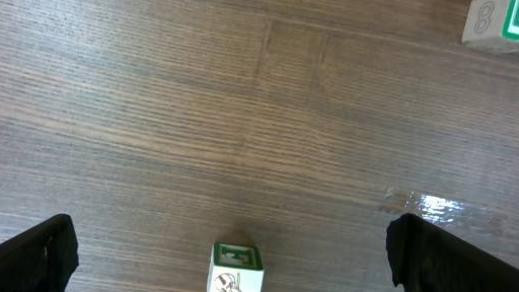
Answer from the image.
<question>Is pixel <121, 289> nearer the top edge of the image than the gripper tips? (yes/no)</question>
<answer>No</answer>
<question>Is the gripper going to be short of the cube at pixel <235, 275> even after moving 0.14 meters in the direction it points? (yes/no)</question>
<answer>No</answer>
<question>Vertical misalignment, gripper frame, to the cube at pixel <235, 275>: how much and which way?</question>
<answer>0.092 meters down</answer>
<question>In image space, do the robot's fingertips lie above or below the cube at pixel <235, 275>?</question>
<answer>Above</answer>
